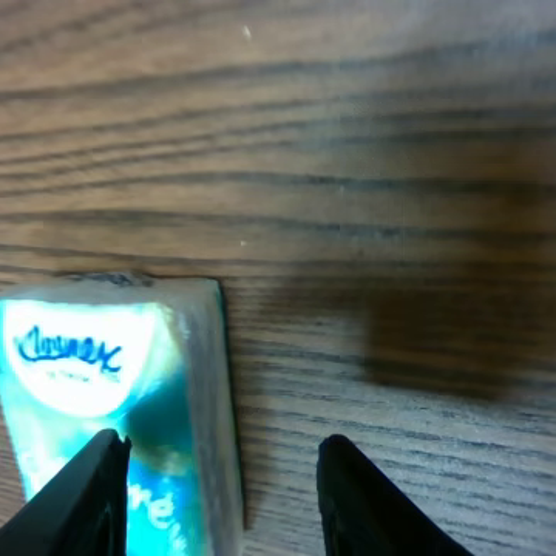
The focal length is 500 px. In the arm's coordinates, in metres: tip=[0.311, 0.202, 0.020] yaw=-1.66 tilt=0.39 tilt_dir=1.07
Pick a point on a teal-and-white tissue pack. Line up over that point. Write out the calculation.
Teal-and-white tissue pack: pixel (105, 346)
Spot straight below the gripper: (278, 391)
Offset right in the image: about -0.029 m
Offset up in the image: about 0.018 m
Image right, in the arm's axes = (cos(yaw), sin(yaw)) = (cos(-1.66), sin(-1.66)) = (-0.089, -0.996)
Image up, in the arm's axes = (-sin(yaw), cos(yaw)) = (0.996, -0.089)
Move = offset right * image right + offset up * image up = -0.029 * (-0.089, -0.996) + 0.018 * (0.996, -0.089) = (0.021, 0.027) m
Target = tip + move = (0.311, 0.202) + (0.021, 0.027) = (0.332, 0.229) m
Distance to move = sqrt(0.021^2 + 0.027^2) = 0.034 m
Lined up to begin with (within 0.02 m)? 0.034 >= 0.02, so no
